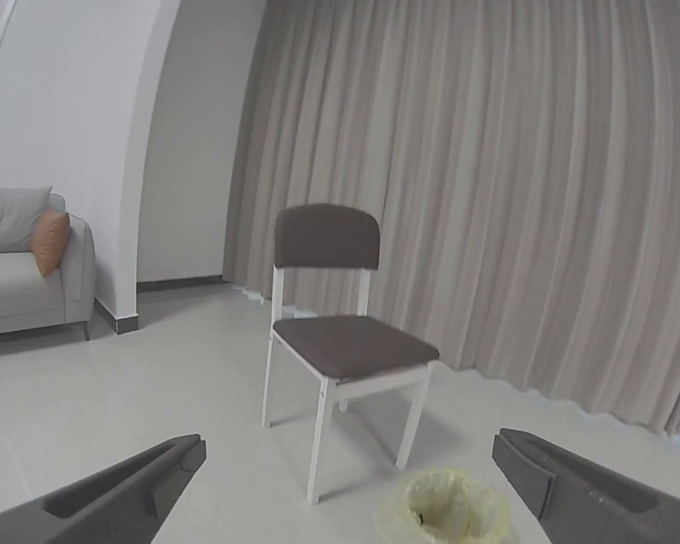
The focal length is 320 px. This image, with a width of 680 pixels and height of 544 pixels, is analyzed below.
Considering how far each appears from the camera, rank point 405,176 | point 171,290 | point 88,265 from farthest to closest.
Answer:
point 171,290
point 405,176
point 88,265

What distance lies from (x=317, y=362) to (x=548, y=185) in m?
1.493

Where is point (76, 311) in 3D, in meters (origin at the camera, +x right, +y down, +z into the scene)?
(-1.319, 0.190, 1.305)

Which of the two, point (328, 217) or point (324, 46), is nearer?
point (328, 217)

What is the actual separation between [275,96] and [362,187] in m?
1.203

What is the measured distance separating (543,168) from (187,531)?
2035mm

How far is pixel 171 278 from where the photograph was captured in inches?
99.96

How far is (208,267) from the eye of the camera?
279.3 cm

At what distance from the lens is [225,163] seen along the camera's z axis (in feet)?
8.933

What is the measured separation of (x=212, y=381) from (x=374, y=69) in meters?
2.118

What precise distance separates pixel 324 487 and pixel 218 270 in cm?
244.1

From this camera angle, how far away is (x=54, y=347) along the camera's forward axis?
1.288m

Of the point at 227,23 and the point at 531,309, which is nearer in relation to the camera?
the point at 531,309

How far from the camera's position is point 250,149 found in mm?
2651

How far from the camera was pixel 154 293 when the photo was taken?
243.7 cm

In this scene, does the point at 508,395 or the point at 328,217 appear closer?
the point at 328,217

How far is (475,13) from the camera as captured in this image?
1493 millimetres

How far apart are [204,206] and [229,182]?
336 mm

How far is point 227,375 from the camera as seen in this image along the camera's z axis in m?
1.404

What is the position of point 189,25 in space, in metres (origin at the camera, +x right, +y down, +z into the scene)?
(-1.238, -2.042, 2.090)

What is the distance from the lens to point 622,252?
1.231 metres

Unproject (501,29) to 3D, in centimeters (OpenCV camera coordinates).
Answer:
(92.5, -140.0, 144.9)

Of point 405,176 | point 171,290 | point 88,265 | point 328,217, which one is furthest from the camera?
point 171,290
